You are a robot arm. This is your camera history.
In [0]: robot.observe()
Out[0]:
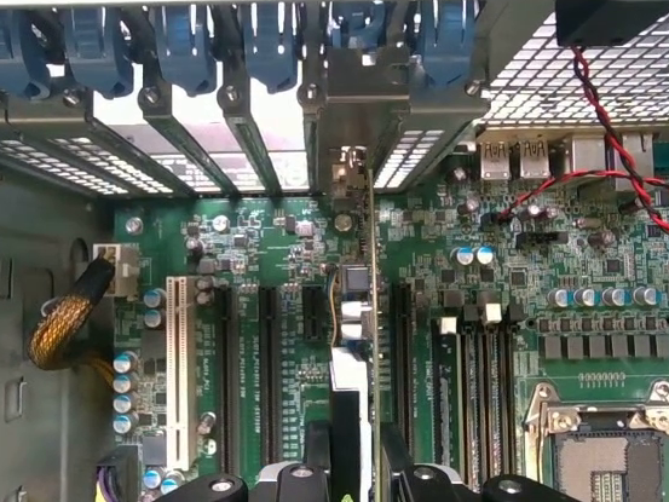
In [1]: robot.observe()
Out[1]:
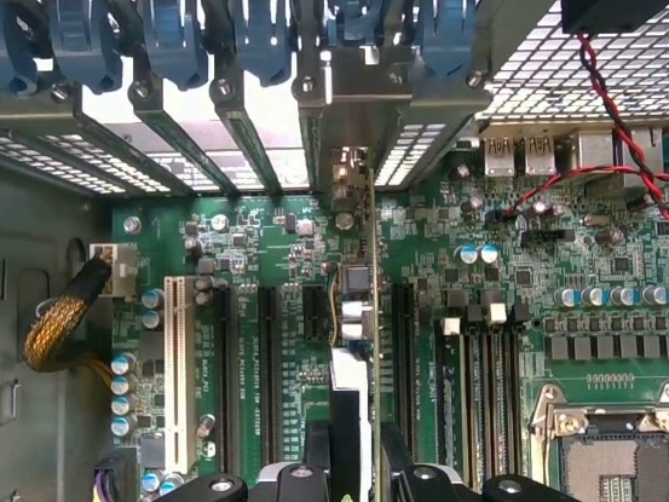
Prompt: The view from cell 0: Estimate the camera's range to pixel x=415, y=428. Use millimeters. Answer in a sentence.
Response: It's 222 mm away.

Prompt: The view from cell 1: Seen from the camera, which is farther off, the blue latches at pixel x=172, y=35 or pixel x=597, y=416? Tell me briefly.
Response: Farther: pixel x=597, y=416

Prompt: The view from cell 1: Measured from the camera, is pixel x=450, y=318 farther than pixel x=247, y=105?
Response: Yes

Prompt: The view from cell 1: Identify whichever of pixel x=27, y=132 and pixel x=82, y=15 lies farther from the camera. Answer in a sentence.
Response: Pixel x=27, y=132 sits farther back.

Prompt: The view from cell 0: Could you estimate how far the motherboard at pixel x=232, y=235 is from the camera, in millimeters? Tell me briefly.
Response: Maybe 227 mm.

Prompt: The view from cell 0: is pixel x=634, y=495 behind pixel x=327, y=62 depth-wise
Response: Yes

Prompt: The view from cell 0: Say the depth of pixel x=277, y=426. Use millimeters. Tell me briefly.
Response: Approximately 221 mm.

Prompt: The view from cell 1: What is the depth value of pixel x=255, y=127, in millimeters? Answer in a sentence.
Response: It's 135 mm away.

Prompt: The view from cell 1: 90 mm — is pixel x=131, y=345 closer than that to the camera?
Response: No

